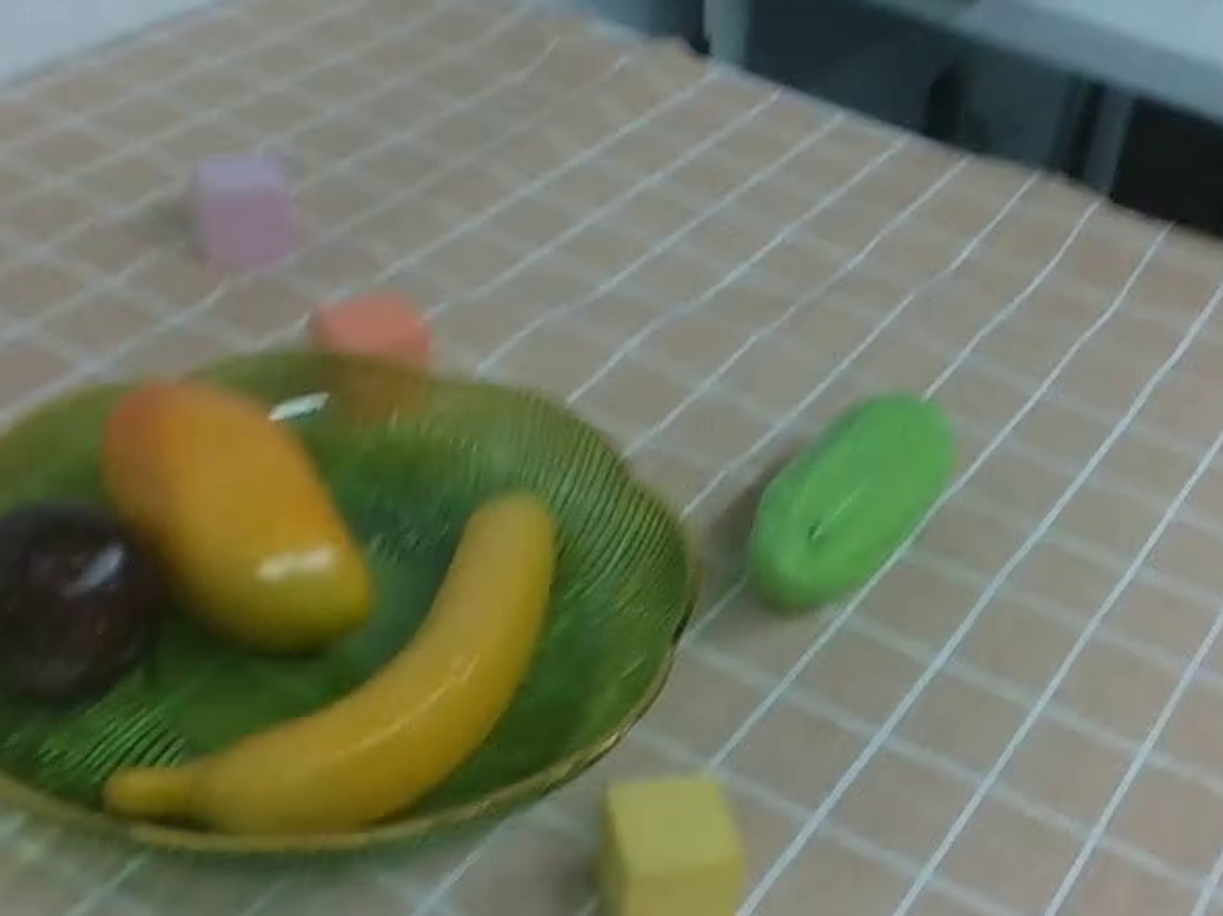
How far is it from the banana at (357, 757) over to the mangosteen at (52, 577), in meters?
0.110
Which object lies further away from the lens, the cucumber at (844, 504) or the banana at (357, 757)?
cucumber
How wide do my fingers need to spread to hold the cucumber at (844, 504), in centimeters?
5.0
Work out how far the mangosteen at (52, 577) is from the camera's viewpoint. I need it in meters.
0.566
